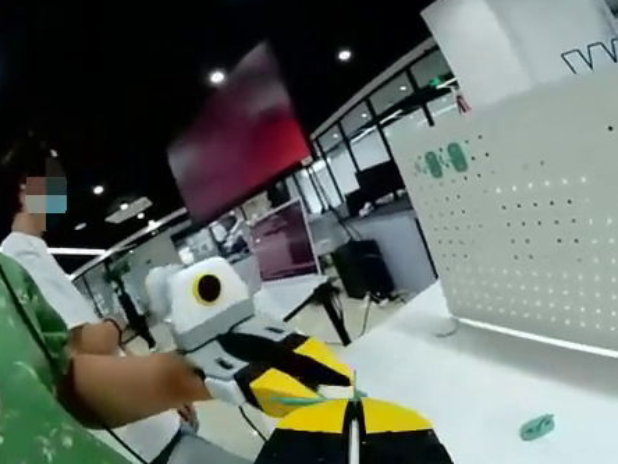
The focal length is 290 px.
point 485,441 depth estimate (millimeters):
239
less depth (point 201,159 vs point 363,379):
point 363,379
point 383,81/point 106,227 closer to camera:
point 383,81
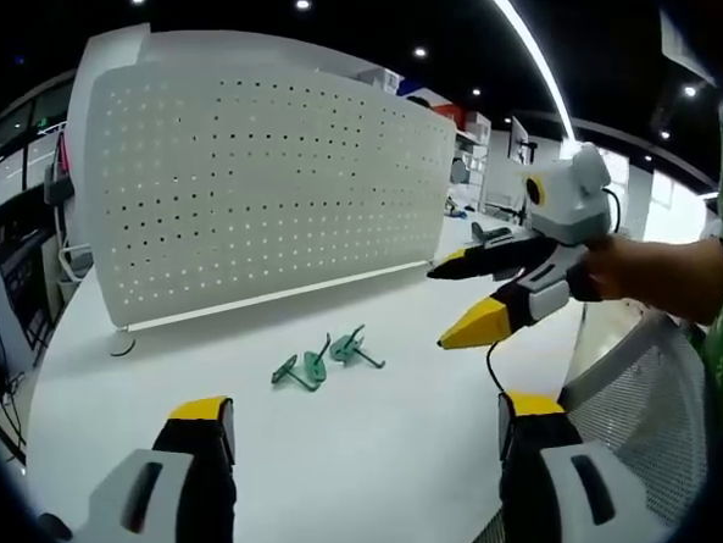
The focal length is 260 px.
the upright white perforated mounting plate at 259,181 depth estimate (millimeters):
325
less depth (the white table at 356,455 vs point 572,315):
white table at 356,455
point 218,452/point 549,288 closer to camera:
point 218,452
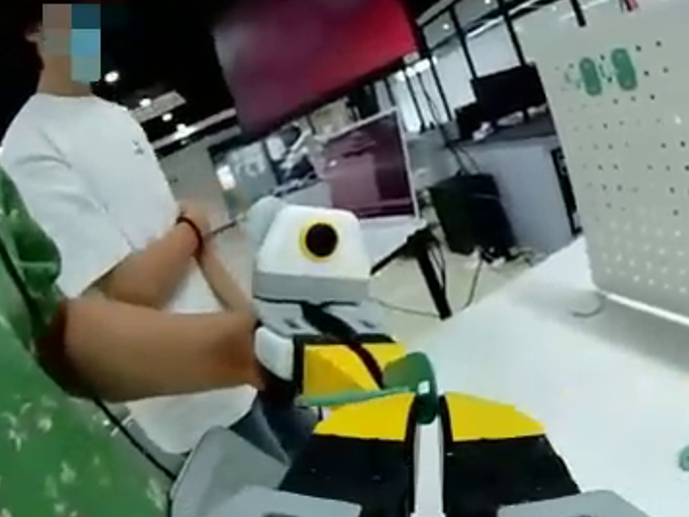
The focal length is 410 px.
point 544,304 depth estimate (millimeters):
568
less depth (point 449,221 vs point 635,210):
point 635,210
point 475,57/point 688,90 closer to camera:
point 688,90
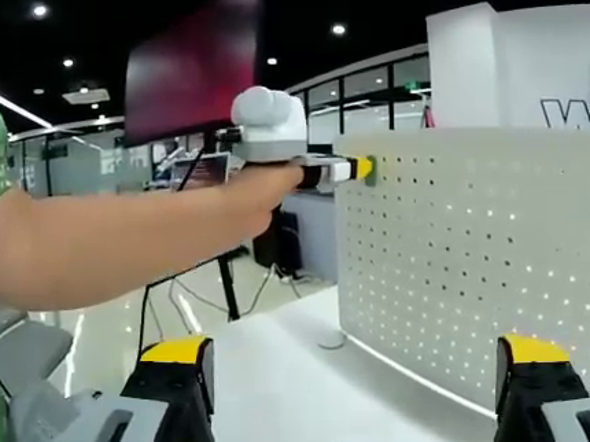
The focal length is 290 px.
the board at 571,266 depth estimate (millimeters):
173
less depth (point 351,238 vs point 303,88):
point 351,238
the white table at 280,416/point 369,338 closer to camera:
white table at 280,416
